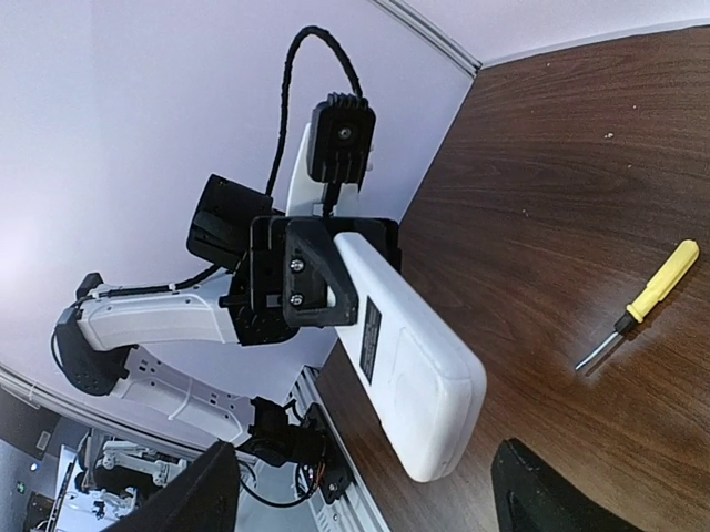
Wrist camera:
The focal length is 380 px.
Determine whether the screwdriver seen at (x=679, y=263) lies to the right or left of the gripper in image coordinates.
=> Right
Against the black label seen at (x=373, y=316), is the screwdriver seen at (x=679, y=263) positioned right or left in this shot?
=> Right
